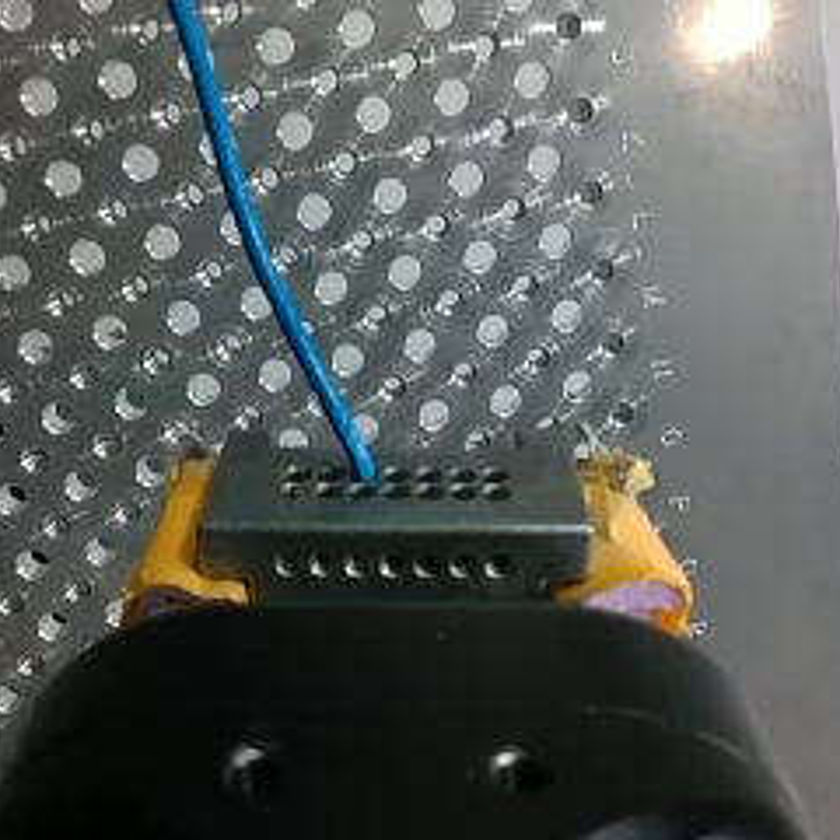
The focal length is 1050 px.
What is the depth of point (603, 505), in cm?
12.1
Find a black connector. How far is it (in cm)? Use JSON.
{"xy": [390, 533], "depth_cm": 10.9}
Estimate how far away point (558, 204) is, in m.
0.30
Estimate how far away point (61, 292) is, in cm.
28.5
